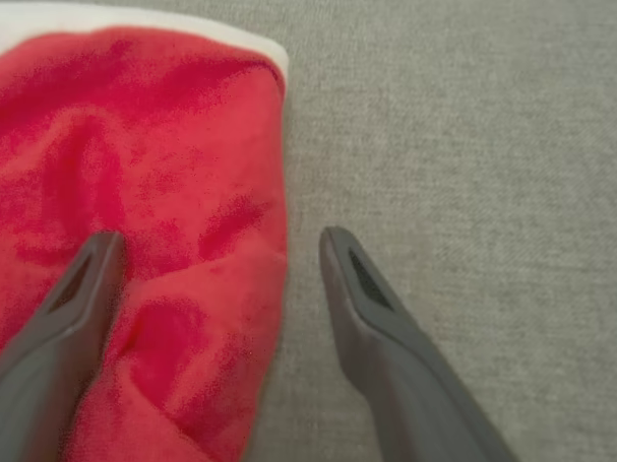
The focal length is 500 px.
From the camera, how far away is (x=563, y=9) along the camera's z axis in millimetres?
182

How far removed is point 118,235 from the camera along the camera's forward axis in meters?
0.100

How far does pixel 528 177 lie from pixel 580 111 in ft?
0.105

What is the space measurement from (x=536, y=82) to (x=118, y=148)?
0.123 meters

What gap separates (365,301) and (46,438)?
5.6cm

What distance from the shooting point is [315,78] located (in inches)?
6.30

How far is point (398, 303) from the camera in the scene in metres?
0.091

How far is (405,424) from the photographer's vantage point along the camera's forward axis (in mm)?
73

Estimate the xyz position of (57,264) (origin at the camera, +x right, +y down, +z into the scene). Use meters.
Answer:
(-0.054, 0.007, 0.100)

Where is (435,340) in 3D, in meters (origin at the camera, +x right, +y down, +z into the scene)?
(0.026, 0.023, 0.109)

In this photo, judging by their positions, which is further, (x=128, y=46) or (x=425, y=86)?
(x=425, y=86)

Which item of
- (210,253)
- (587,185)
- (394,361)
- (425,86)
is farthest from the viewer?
(425,86)

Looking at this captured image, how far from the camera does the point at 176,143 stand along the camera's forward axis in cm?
11.2

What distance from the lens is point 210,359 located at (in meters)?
0.084

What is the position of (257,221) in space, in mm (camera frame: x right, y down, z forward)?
(-11, -2, 106)

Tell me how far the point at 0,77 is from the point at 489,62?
0.140 meters

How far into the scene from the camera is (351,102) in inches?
6.03

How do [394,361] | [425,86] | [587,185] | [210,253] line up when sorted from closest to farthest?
[394,361] < [210,253] < [587,185] < [425,86]

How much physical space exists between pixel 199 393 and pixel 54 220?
0.172 feet

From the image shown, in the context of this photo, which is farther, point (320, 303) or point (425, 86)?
point (425, 86)

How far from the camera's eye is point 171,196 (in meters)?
0.107

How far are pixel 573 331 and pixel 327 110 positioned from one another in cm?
8.6

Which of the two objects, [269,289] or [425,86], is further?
[425,86]
